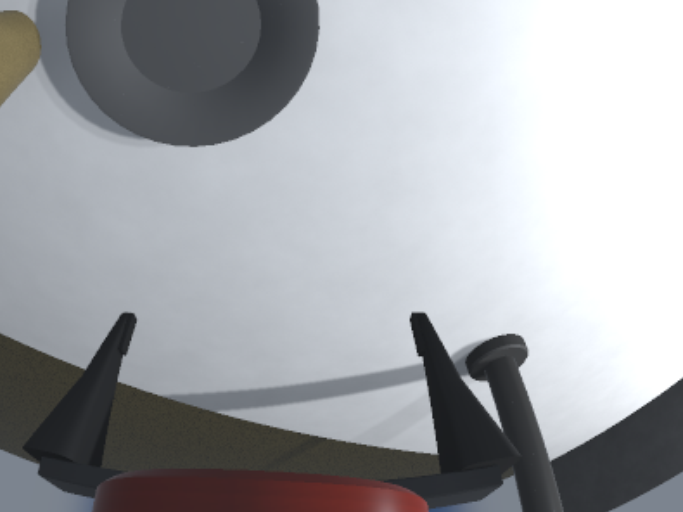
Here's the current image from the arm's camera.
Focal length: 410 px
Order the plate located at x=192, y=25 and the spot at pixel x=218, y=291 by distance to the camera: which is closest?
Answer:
That would be the plate located at x=192, y=25.
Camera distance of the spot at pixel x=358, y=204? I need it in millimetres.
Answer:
Somewhere near 342 mm.
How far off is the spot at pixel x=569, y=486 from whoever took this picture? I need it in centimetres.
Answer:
99.2 cm.
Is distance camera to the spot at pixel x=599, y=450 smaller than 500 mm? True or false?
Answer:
False
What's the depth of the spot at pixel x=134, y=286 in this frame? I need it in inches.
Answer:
It's 14.9 in away.
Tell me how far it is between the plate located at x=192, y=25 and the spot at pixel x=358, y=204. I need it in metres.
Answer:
Straight line: 0.194 m.
